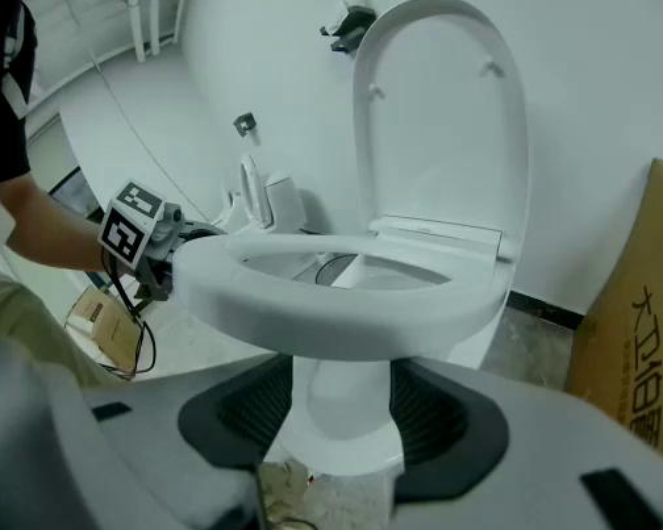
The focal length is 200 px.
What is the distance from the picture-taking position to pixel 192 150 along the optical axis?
1876 millimetres

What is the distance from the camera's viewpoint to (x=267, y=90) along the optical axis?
92.3 cm

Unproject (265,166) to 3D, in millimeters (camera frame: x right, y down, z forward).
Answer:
(-583, -854, 1568)

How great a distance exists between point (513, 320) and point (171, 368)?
1.93m

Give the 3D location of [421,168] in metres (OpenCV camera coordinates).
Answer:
(0.211, -0.225, 0.410)

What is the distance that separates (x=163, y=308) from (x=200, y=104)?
237.5 cm

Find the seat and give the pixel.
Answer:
(322, 301)

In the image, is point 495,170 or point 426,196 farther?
point 426,196

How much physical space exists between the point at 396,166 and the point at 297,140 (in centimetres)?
85.4

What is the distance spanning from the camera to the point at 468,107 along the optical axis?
0.27 m

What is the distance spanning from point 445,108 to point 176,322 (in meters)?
2.11

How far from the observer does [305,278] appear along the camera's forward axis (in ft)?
4.39

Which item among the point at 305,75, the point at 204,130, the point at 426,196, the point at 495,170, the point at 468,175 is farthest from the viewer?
the point at 204,130

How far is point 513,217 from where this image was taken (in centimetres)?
30.0

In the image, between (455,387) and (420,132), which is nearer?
(455,387)

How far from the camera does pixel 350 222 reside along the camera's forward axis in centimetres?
118.9

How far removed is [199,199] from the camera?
2.11m

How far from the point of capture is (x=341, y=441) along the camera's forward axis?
0.762ft
